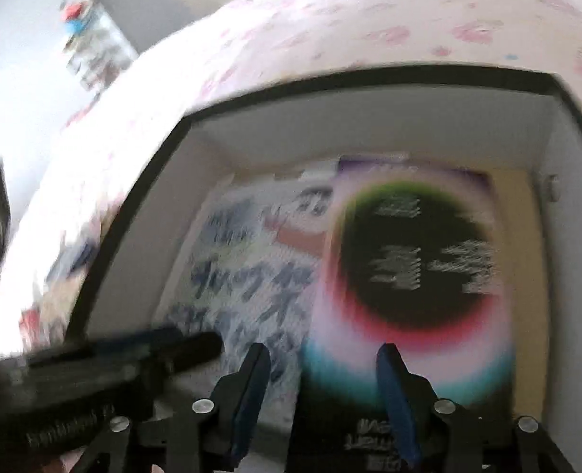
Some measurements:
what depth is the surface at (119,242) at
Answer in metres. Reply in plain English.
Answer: Looks like 0.193 meters.
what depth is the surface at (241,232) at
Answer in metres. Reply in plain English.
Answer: Looks like 0.220 meters.
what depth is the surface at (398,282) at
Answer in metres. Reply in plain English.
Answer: Looks like 0.136 meters.
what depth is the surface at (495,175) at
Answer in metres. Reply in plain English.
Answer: Looks like 0.174 meters.
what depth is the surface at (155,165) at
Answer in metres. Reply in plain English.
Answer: Looks like 0.220 meters.
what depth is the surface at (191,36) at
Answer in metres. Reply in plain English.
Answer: Looks like 0.807 meters.
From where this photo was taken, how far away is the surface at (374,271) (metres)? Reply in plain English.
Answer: The surface at (374,271) sits about 0.143 meters away.
